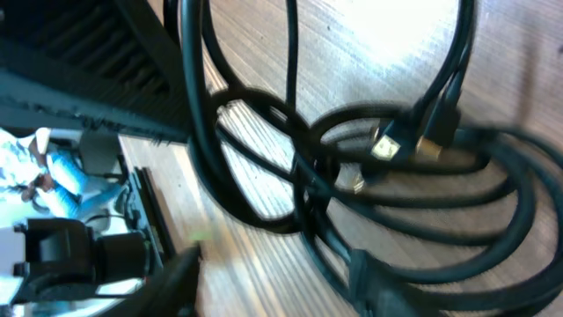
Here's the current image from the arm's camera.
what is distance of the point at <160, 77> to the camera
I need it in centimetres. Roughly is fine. approximately 9cm
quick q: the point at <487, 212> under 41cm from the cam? yes
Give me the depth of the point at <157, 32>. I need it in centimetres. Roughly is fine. approximately 9cm
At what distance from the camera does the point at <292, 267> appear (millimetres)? approximately 257mm
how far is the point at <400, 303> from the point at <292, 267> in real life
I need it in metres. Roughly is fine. approximately 0.21m
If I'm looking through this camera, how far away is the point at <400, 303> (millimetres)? approximately 62mm
